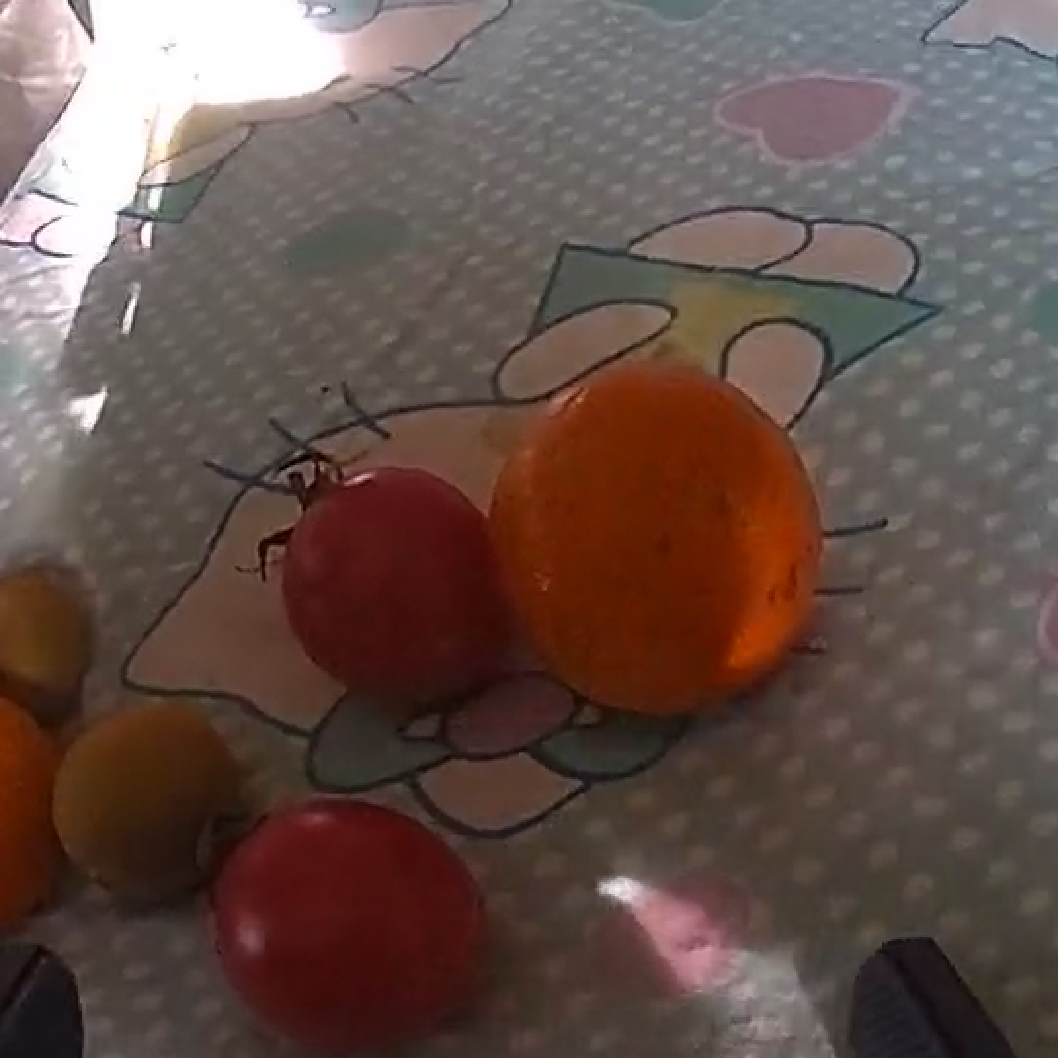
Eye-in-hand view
In reality, the orange located at x=652, y=516 is four centimetres wide.
From the image, the width of the red tomato located at x=348, y=922 is estimated at three centimetres.
Between the red fruit located at x=391, y=586 and the red tomato located at x=348, y=922, the greater distance from the camera belongs to the red fruit.
